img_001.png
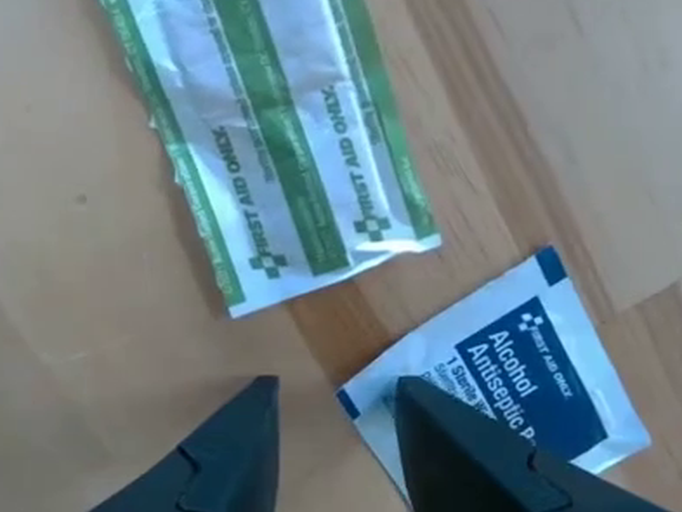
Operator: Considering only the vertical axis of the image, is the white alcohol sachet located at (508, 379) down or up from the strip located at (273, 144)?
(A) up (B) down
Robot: B
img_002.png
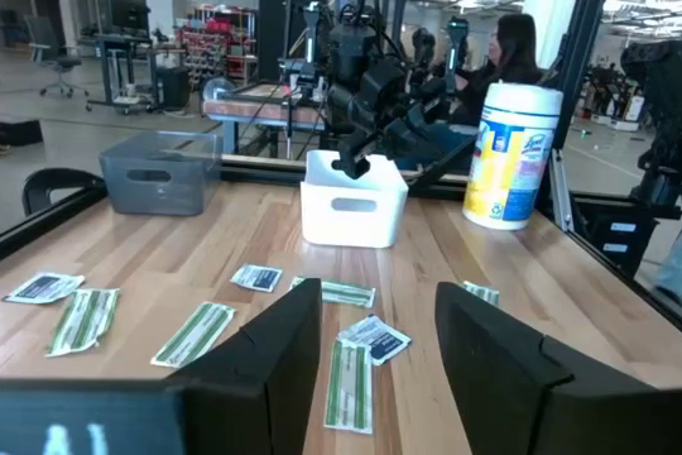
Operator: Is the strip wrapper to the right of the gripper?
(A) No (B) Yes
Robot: A
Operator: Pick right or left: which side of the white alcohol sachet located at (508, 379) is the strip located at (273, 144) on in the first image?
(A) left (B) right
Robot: A
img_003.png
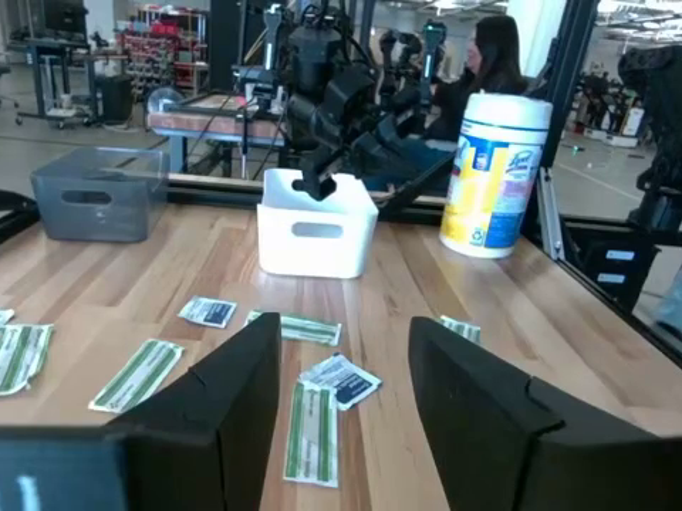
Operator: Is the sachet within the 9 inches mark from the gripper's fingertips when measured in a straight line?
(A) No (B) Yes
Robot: A
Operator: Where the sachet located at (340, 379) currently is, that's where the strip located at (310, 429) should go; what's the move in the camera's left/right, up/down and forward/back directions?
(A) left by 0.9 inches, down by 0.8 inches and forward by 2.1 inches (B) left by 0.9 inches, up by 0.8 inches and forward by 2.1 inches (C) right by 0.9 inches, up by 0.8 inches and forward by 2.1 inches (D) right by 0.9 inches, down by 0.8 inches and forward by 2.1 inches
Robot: C
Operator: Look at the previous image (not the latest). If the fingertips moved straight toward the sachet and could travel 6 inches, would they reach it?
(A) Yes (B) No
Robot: B
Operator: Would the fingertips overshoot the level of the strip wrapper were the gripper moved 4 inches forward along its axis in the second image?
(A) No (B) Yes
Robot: A
